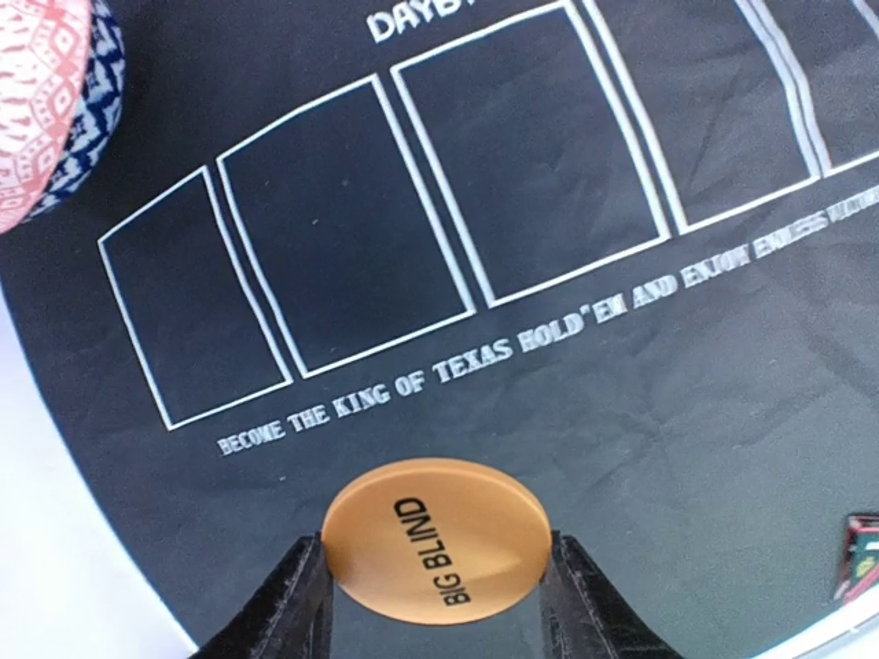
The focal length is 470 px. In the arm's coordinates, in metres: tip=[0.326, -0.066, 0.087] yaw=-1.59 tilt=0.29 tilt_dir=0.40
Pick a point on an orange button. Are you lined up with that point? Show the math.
Orange button: at (434, 541)
Where the gripper would land: (436, 559)
Gap right in the image ≈ 0.001 m
Gap up in the image ≈ 0.010 m
Image right, in the arm's axes = (cos(yaw), sin(yaw)) = (cos(-1.59), sin(-1.59)) = (-0.019, -1.000)
Image up, in the arm's axes = (-sin(yaw), cos(yaw)) = (1.000, -0.019)
Move = gap right × image right + gap up × image up = 0.001 × (-0.019, -1.000) + 0.010 × (1.000, -0.019) = (0.010, -0.001) m
Goal = tip + move = (0.326, -0.066) + (0.010, -0.001) = (0.336, -0.067) m
Length of the move = √(0.010² + (-0.001)²) = 0.010 m
Lined up (within 0.02 m)? 0.010 < 0.02, so yes
